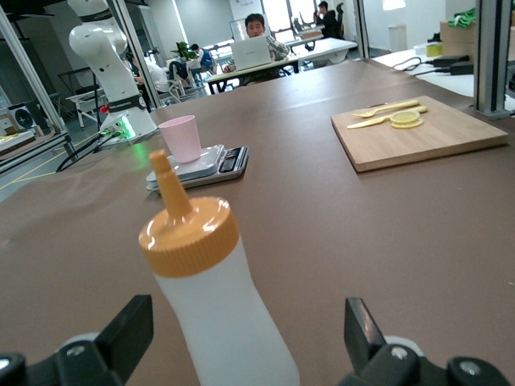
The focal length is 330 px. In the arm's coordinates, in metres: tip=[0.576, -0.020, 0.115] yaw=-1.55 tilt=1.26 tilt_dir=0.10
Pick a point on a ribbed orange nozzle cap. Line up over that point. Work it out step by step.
Ribbed orange nozzle cap: at (191, 235)
Spot straight below the gripper: (274, 366)
Offset right in the image: about -0.017 m
Offset up in the image: about 0.004 m
Image right, in the arm's axes = (cos(yaw), sin(yaw)) = (cos(-1.55), sin(-1.55)) = (0.021, -1.000)
Image up, in the arm's axes = (-sin(yaw), cos(yaw)) = (1.000, 0.021)
Move = offset right * image right + offset up * image up = -0.017 * (0.021, -1.000) + 0.004 * (1.000, 0.021) = (0.004, 0.017) m
Goal = tip + move = (0.576, -0.020) + (0.004, 0.017) = (0.580, -0.003) m
Length of the move = sqrt(0.004^2 + 0.017^2) = 0.017 m
Lined up to begin with (within 0.02 m)? 0.017 < 0.02, so yes
